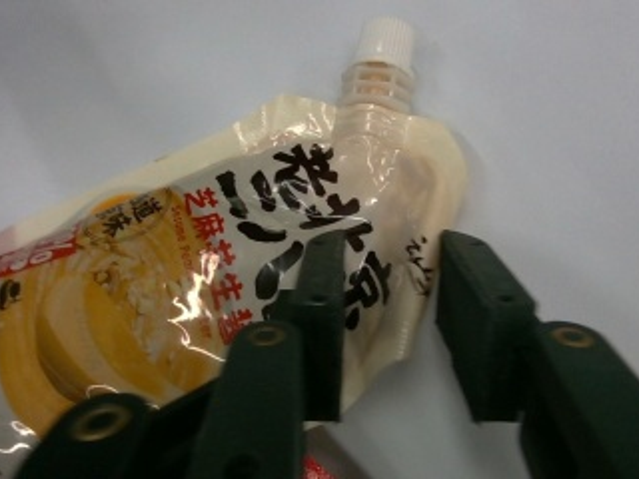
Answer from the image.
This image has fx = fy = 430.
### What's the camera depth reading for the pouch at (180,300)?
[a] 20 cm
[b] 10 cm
b

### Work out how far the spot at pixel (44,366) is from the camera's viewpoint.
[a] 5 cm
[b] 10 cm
b

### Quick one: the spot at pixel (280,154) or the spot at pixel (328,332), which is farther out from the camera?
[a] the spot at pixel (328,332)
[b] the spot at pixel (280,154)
b

